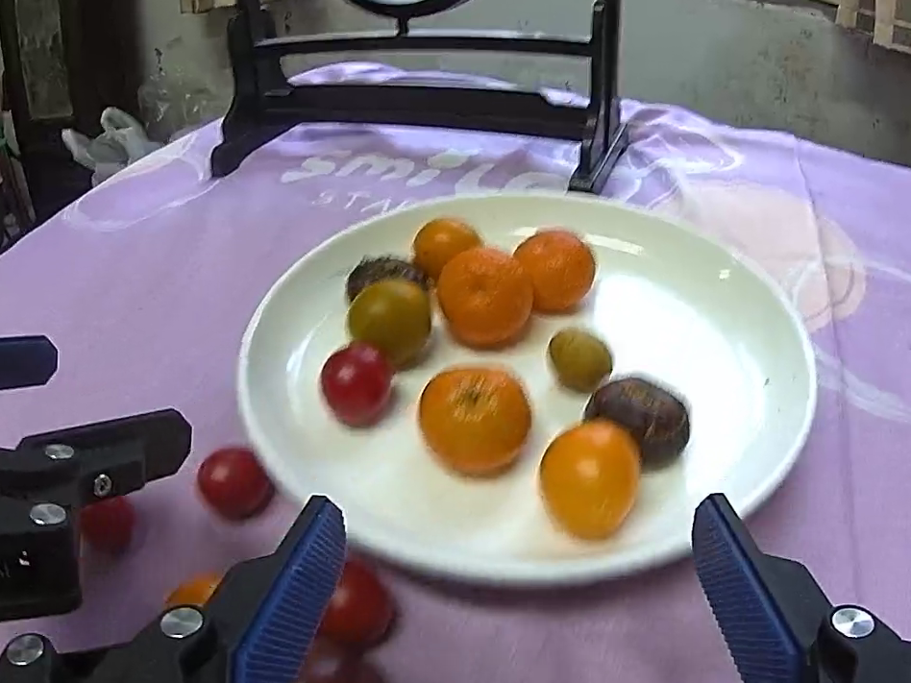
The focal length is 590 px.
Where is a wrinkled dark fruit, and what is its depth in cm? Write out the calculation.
Pixel: (637, 405)
Edge pixels: (602, 385), (683, 448)
Size in the image = sqrt((683 - 602)**2 + (448 - 385)**2) = 103 px
Physical size ~ 4.0 cm
Depth = focal length * physical size / size in the image = 590 * 4.0 / 103 = 22.9 cm
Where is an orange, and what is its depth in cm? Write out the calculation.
Pixel: (477, 418)
Edge pixels: (418, 420), (530, 420)
Size in the image = 530 - 418 = 112 px
Physical size ~ 4.2 cm
Depth = focal length * physical size / size in the image = 590 * 4.2 / 112 = 22.1 cm
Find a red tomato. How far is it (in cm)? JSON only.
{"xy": [231, 478], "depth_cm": 20.4}
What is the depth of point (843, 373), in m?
0.270
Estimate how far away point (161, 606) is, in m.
0.180
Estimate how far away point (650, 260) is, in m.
0.329
